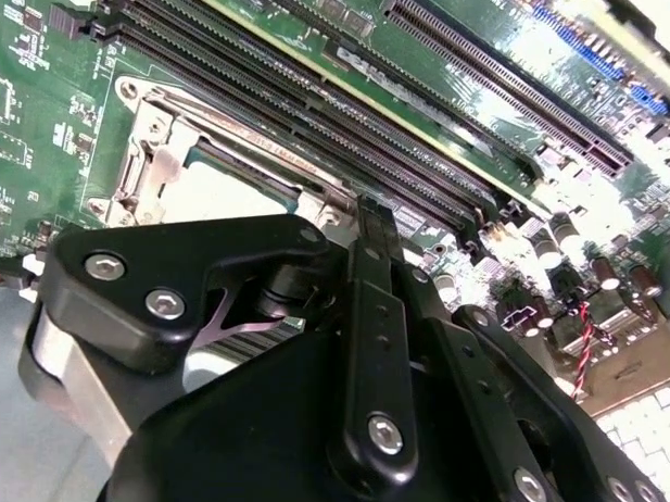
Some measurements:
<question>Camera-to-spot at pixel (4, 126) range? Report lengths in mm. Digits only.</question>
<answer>155</answer>
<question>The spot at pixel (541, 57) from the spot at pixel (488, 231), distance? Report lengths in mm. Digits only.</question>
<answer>55</answer>
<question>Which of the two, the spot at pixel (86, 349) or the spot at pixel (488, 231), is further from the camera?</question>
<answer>spot at pixel (488, 231)</answer>
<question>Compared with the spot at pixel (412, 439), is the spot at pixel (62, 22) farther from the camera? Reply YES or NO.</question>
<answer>YES</answer>
